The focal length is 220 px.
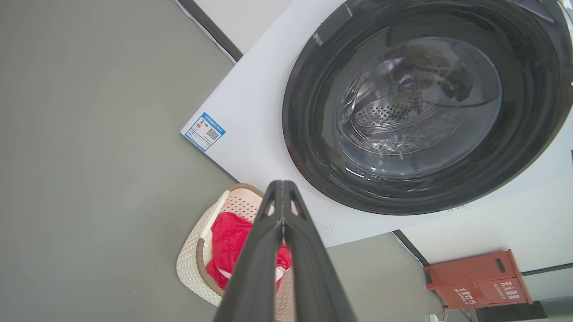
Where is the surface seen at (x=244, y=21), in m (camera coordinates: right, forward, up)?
(-0.162, 0.868, 0.535)

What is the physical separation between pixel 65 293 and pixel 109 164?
24.1 cm

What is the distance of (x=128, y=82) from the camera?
1.872 feet

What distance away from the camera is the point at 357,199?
21.69 inches

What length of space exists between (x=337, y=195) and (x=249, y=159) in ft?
0.82

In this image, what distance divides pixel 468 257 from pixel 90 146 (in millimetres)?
1860

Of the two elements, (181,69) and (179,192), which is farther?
(181,69)

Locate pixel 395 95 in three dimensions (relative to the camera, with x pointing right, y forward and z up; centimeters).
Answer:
(22.2, 43.6, 11.9)

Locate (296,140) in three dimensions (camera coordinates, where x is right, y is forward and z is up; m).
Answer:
(0.026, 0.488, 0.030)

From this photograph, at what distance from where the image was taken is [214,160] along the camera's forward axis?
620 mm

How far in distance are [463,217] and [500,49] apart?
109.6cm

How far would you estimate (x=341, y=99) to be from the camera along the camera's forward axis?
0.45 m

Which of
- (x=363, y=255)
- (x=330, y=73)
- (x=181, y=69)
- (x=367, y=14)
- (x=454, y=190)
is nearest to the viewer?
(x=367, y=14)

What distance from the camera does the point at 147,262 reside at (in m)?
0.42

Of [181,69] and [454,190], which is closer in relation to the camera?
[454,190]

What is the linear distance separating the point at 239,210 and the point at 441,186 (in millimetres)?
486

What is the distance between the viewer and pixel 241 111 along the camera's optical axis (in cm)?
49.7

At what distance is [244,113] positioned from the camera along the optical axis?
50.0cm

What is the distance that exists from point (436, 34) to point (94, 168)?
26.53 inches

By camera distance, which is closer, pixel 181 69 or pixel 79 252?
pixel 79 252

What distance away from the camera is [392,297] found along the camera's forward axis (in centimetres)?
97.8

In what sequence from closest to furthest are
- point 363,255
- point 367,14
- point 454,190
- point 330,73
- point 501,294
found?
point 367,14 < point 330,73 < point 454,190 < point 363,255 < point 501,294

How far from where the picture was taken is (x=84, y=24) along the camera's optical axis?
55.4 cm
